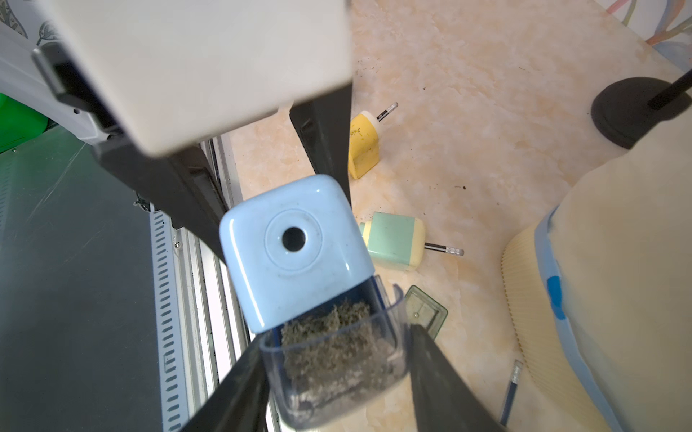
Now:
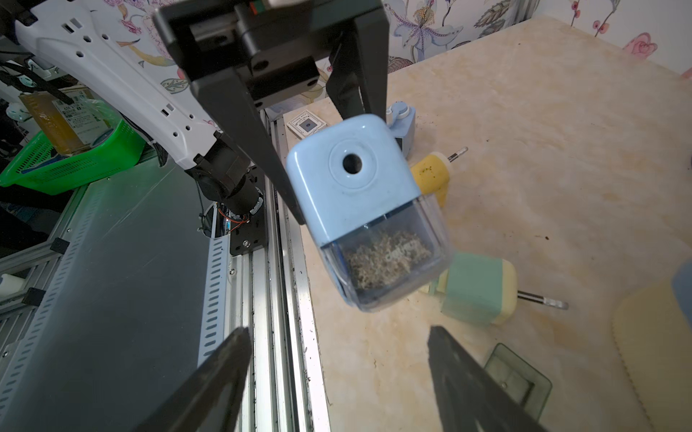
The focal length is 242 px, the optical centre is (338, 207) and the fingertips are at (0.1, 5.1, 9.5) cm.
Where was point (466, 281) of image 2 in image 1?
[383, 240]
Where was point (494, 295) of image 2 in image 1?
[404, 251]
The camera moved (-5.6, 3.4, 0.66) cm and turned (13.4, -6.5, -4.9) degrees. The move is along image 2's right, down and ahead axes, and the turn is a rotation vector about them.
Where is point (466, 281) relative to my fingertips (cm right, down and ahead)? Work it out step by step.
Match in image 1: (383, 240)
Lens distortion: small
Without the rotation = (383, 240) rotated by (-13.4, 6.5, 4.9) degrees = (410, 308)
Shift in x = 410 - 466 = -56 px
Pixels from centre = 410 - 338 = 72 px
Depth = (focal length * move right - pixels from centre * move ahead) / shift = (242 * (-5.6) - 72 * 0.66) / (-56) = (-1355.2 - 47.52) / (-56) = -1402.72 / (-56) = 25.0 cm
Right of the camera ~ 13.3 cm
Down from the camera ~ 7.1 cm
Offset = (right, down, depth) - fingertips = (13.3, 7.1, 25.0) - (0.1, 5.1, 9.5) = (13.2, 2.0, 15.5) cm
Between the fingers? no
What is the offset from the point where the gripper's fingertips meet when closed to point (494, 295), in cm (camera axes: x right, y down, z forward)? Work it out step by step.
Match in image 1: (404, 251)
Lens distortion: small
Without the rotation = (404, 251) rotated by (-13.4, 6.5, 4.9) degrees = (434, 324)
Shift in x = 434 - 494 = -60 px
Pixels from centre = 434 - 338 = 96 px
Depth = (focal length * move right - pixels from centre * move ahead) / shift = (242 * (-5.6) - 96 * 0.66) / (-60) = (-1355.2 - 63.36) / (-60) = -1418.56 / (-60) = 23.6 cm
Right of the camera ~ 15.3 cm
Down from the camera ~ 8.1 cm
Offset = (right, down, depth) - fingertips = (15.3, 8.1, 23.6) - (0.1, 5.1, 9.5) = (15.2, 3.0, 14.1) cm
Between the fingers? no
